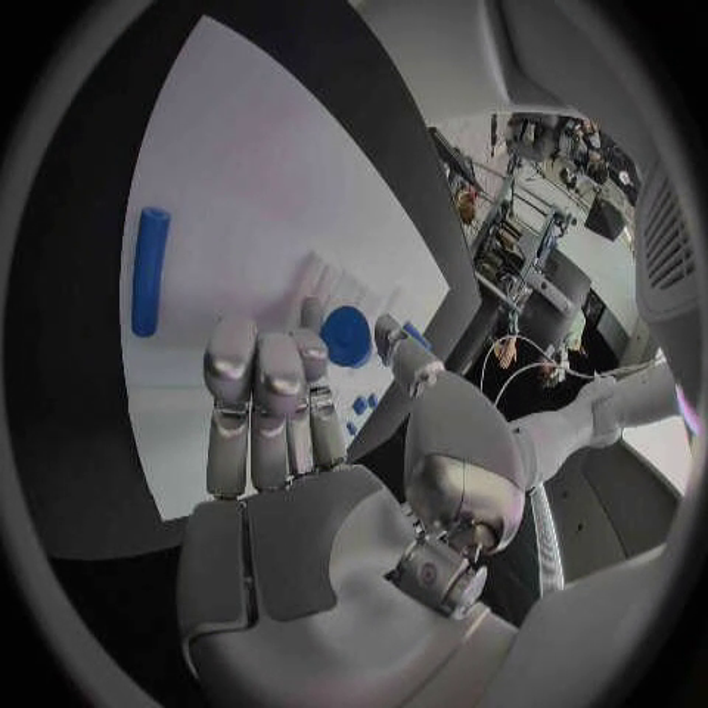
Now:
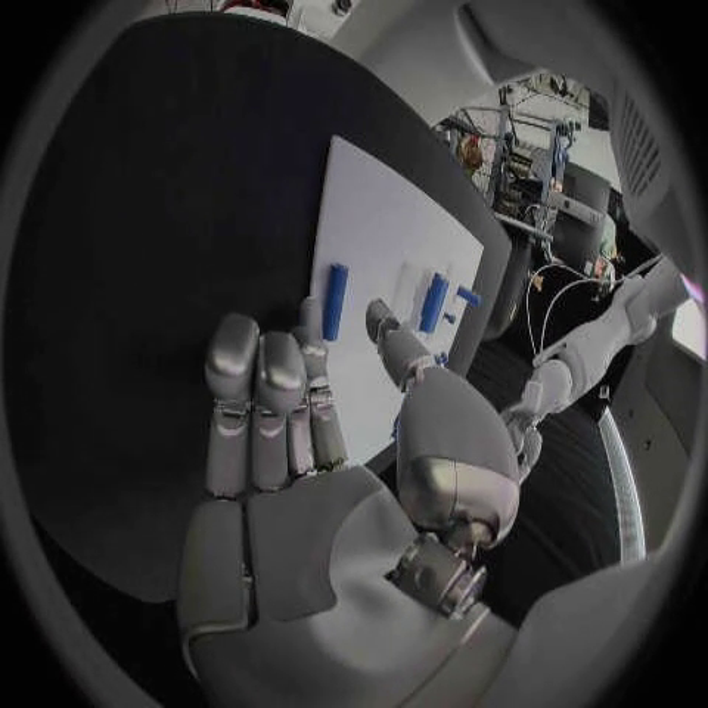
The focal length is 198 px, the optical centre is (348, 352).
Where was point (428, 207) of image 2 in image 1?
[374, 189]
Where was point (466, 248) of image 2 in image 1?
[427, 279]
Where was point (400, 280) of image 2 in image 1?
[302, 281]
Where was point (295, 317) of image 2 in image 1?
[115, 288]
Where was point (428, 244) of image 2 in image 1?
[365, 244]
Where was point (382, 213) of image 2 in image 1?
[278, 158]
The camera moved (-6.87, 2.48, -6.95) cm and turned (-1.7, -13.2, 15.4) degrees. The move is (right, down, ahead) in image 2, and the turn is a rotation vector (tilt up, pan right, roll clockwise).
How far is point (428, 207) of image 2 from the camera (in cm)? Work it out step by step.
Same point in image 1: (374, 189)
Lens distortion: too large to triangulate
Estimated depth ~ 18.7 cm
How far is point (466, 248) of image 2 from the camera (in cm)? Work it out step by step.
Same point in image 1: (427, 279)
Lens distortion: too large to triangulate
Estimated depth ~ 28.2 cm
